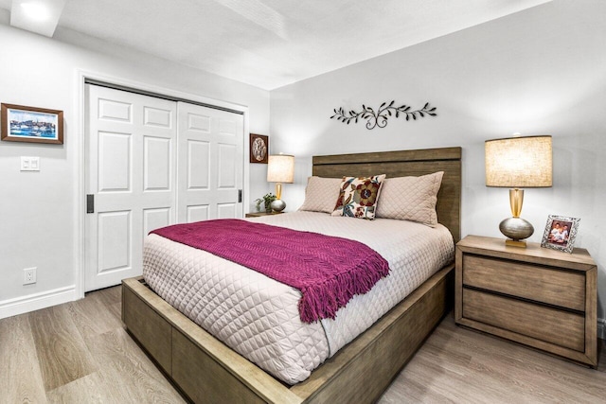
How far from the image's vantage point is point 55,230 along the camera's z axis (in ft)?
8.54

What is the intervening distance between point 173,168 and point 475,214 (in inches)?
124

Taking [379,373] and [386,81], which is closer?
[379,373]

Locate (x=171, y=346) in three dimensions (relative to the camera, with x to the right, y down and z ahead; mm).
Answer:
(-663, 732, 1498)

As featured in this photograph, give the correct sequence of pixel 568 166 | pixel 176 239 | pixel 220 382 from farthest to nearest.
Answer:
pixel 568 166 → pixel 176 239 → pixel 220 382

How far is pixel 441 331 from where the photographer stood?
214 centimetres

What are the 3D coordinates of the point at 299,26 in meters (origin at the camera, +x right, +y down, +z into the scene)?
(-0.03, -1.53, 2.59)

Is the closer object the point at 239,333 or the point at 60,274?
the point at 239,333

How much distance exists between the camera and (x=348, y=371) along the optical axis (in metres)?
1.19

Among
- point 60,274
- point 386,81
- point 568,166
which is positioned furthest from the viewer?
point 386,81

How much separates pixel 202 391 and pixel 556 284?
6.79ft

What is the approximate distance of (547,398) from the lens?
1.49 meters

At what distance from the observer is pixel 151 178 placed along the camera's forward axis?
3229 millimetres

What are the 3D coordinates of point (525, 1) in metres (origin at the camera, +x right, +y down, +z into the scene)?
(1.66, -1.49, 2.20)

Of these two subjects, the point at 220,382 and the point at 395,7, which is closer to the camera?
the point at 220,382

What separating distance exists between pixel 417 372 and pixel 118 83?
347cm

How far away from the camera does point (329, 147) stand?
12.1 ft

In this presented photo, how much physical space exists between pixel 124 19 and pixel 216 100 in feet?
4.29

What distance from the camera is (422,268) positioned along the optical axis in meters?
1.95

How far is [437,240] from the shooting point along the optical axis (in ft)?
7.32

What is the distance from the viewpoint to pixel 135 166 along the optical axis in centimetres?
310

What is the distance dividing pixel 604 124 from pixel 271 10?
8.35 ft

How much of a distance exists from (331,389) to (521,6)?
9.63ft
